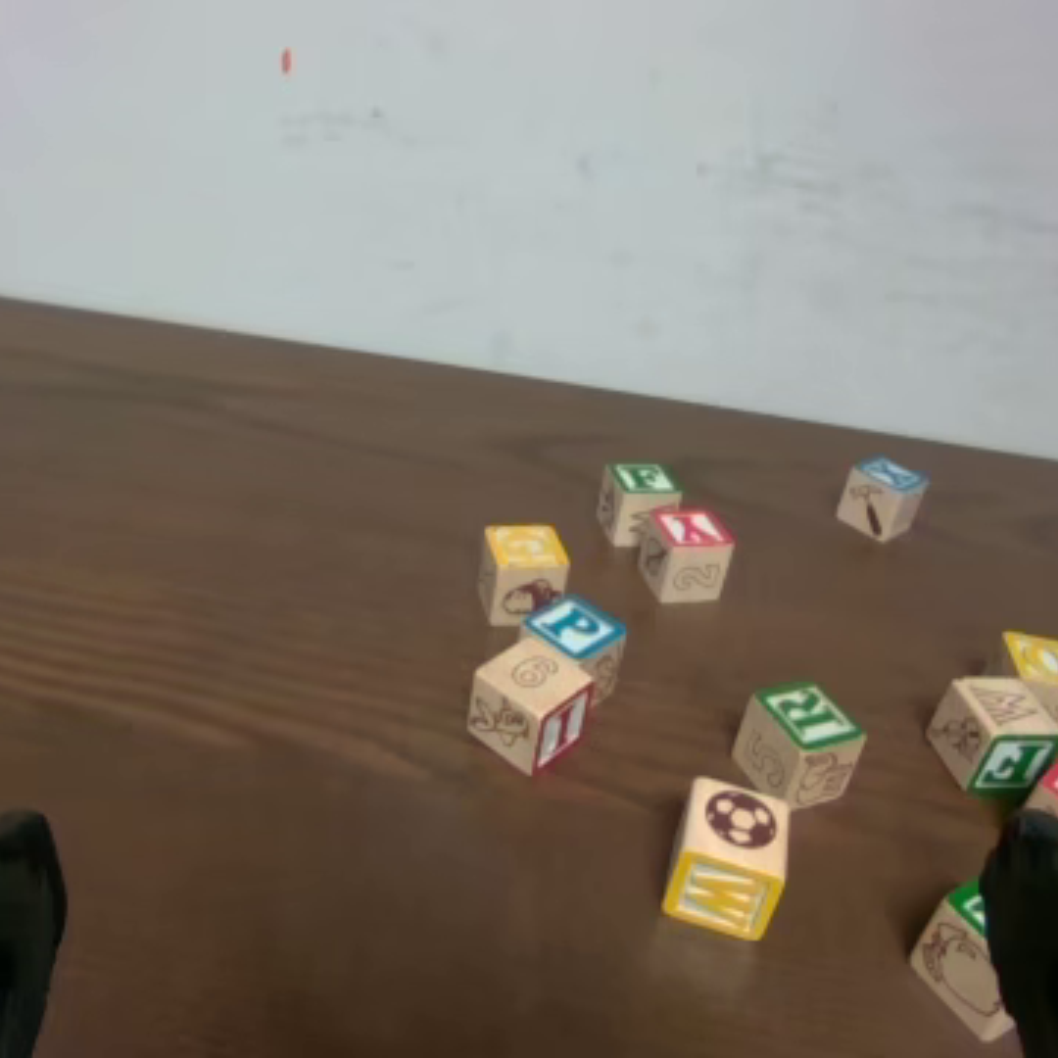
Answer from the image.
distance from camera to the ball cube @ (797,736) = 31.6 centimetres.
distance from camera to the yellow-faced cube @ (733,827) = 27.9 centimetres.
the yellow-faced cube @ (733,827) span across = 3.1 centimetres.
